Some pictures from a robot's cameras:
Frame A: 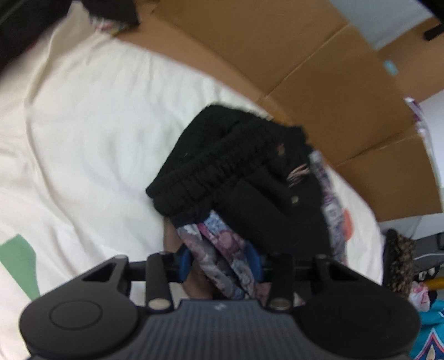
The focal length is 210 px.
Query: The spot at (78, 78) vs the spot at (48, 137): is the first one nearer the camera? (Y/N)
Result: N
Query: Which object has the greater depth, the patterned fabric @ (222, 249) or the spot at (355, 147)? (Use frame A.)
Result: spot at (355, 147)
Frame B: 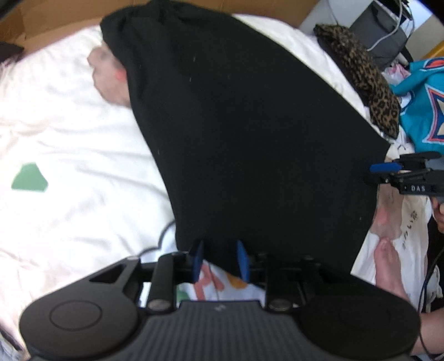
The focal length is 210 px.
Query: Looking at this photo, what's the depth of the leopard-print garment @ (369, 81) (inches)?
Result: 11.5
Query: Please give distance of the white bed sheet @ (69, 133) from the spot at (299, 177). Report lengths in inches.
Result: 11.4
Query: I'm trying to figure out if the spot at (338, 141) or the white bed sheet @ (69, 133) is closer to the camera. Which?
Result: white bed sheet @ (69, 133)
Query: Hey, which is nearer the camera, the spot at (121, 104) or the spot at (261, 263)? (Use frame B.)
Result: spot at (261, 263)
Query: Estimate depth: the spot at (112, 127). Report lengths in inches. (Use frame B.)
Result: 8.8
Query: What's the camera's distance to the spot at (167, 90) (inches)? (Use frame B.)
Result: 7.8
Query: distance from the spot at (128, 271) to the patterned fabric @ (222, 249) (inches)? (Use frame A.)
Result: 2.9
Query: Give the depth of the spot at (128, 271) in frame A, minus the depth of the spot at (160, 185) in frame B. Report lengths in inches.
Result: -5.4
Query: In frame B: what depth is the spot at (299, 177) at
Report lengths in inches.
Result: 8.8
